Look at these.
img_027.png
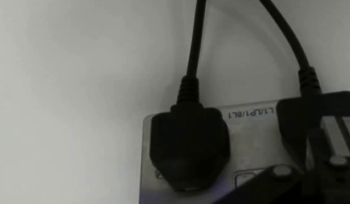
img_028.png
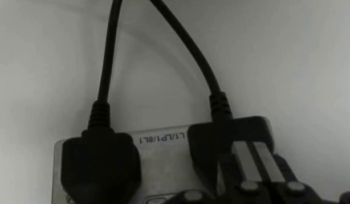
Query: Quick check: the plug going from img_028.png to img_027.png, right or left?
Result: right
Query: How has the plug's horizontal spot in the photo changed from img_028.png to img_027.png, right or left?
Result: right
